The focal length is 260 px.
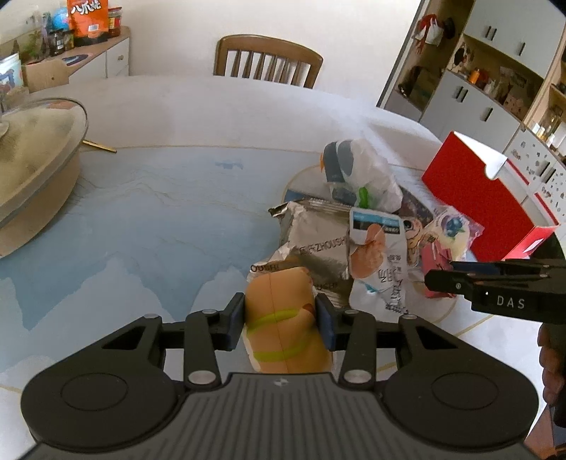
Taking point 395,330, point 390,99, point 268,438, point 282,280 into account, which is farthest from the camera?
point 390,99

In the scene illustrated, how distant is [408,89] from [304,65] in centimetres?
215.3

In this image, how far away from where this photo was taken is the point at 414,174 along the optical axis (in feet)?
1.38

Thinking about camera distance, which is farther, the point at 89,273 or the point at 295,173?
the point at 295,173

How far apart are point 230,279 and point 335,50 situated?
4.118 ft

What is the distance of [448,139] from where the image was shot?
0.35m

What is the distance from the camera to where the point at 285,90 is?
1.716 feet

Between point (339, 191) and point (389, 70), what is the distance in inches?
50.90

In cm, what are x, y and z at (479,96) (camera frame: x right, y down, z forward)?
(172.0, -120.1, 156.7)

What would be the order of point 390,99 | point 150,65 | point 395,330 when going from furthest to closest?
point 390,99
point 150,65
point 395,330

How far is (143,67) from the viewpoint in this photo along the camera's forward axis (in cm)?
88.5

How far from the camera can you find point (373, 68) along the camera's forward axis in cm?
111.4

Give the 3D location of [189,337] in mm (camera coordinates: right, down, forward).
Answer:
(-30, 34, 81)

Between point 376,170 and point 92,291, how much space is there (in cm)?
26.6

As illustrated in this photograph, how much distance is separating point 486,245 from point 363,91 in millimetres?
1222

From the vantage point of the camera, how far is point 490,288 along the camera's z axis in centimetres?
13.1

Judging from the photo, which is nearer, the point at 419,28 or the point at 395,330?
the point at 395,330

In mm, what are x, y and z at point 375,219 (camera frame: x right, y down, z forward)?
(92, -16, 244)

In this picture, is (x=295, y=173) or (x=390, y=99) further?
(x=390, y=99)

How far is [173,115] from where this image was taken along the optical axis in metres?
0.35

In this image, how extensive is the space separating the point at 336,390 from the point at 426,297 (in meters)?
0.24

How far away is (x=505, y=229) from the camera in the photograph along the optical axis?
267 mm

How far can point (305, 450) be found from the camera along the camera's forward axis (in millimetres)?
37
